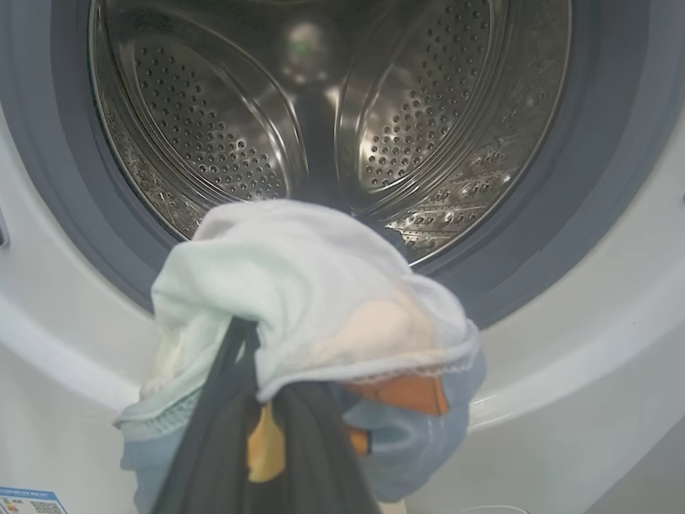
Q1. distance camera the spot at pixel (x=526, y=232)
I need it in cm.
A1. 26.9 cm.

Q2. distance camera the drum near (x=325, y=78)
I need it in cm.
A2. 47.1 cm.

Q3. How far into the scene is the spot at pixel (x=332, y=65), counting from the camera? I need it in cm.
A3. 46.4 cm.

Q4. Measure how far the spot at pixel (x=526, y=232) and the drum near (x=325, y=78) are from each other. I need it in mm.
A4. 312 mm.

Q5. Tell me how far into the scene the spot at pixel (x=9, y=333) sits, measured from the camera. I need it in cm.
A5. 21.6 cm.

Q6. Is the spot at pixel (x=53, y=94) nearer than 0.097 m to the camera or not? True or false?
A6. False.

